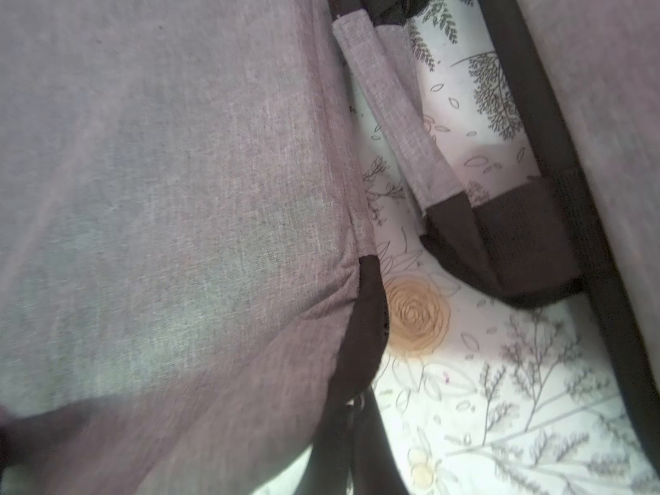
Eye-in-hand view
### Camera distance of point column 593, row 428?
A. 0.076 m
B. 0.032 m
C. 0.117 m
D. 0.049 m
C

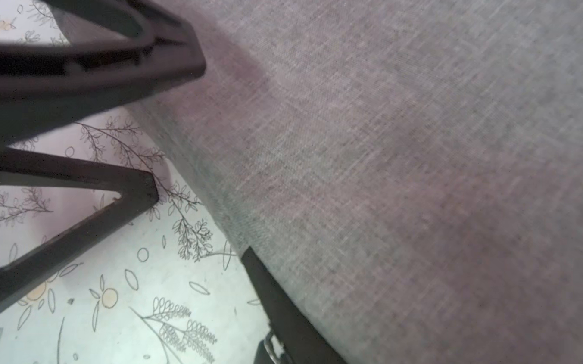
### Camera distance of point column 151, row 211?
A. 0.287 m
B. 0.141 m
B

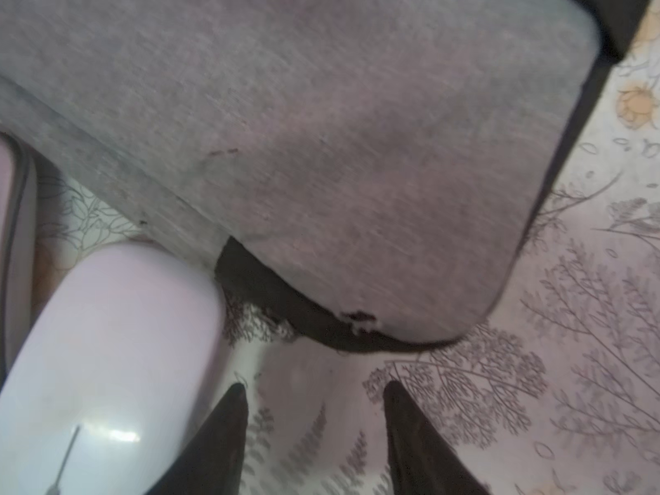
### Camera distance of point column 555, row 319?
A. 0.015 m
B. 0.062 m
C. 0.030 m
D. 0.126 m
D

